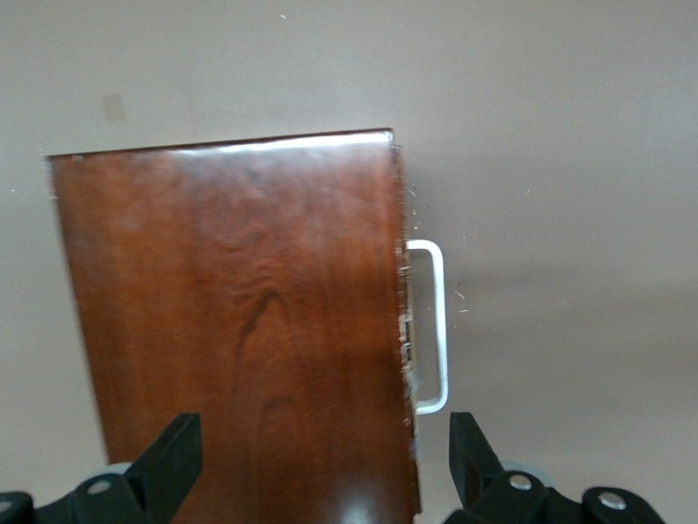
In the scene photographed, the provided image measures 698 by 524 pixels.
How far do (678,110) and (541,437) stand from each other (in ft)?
1.45

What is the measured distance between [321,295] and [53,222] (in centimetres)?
41.7

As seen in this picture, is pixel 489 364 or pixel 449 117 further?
pixel 489 364

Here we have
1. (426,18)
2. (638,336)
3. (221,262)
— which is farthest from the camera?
(638,336)

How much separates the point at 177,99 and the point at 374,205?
331 mm

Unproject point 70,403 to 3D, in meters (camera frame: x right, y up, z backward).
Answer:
(-0.388, -0.188, -0.576)

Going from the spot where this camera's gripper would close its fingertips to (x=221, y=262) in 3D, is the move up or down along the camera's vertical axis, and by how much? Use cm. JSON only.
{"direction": "up", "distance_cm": 6.5}

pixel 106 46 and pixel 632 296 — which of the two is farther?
pixel 632 296

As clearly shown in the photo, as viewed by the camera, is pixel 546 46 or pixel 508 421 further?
pixel 508 421

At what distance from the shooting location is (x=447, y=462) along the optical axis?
1.910ft

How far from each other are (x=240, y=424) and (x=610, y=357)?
0.48m

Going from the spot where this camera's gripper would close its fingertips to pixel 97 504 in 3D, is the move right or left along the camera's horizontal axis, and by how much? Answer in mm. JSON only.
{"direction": "left", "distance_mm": 51}

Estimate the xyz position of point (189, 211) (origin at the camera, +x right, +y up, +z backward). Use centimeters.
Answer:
(-12.2, 4.2, -31.6)

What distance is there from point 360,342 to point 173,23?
0.43 metres

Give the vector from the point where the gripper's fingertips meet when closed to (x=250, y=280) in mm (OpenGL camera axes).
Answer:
(-68, 52, -160)

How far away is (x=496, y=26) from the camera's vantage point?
48.1 centimetres

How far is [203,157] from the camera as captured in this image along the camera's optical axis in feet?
1.01

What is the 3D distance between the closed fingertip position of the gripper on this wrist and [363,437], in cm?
19.9

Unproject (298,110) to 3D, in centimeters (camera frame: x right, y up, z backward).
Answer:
(-6.4, 18.5, -50.2)

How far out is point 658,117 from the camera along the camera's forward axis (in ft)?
1.62

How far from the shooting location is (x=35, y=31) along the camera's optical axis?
486mm

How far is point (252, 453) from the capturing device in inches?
13.84

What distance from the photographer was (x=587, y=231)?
0.52 m

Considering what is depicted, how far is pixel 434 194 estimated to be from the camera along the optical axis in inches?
20.29

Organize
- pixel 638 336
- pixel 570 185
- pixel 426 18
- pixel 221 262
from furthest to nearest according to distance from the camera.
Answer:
1. pixel 638 336
2. pixel 570 185
3. pixel 426 18
4. pixel 221 262

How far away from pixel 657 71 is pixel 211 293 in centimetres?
54.8

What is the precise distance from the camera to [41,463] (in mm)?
593
